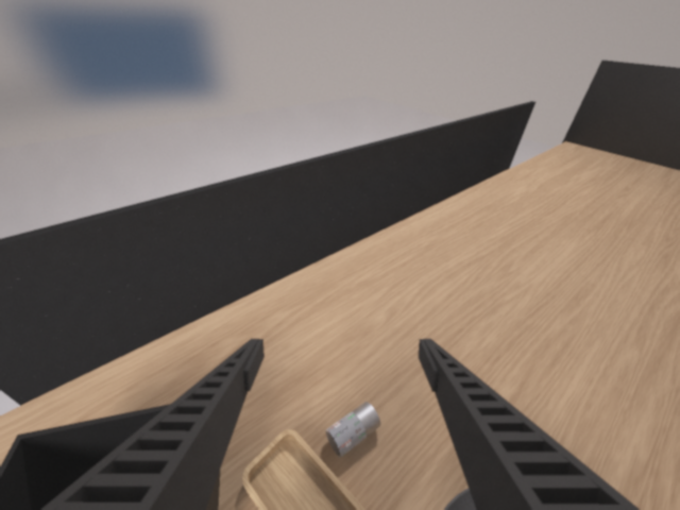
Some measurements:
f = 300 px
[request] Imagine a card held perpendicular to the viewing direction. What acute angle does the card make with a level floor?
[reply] roughly 52 degrees
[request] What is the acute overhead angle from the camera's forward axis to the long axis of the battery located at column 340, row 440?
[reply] roughly 53 degrees
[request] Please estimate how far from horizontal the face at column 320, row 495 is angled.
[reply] roughly 0 degrees
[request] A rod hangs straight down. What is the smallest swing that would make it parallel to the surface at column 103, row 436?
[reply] roughly 0 degrees
